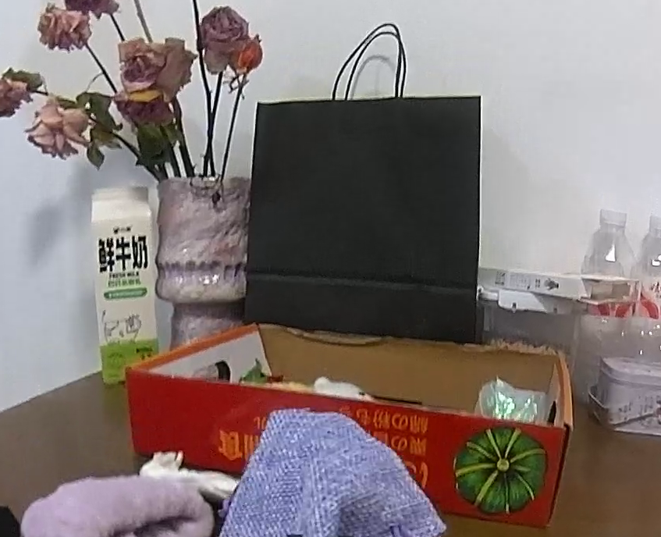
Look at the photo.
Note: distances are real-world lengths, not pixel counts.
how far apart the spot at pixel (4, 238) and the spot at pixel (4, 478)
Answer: 0.652 metres
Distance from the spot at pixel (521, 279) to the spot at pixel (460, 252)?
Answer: 0.068 metres
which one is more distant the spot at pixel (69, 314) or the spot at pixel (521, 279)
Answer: The spot at pixel (69, 314)
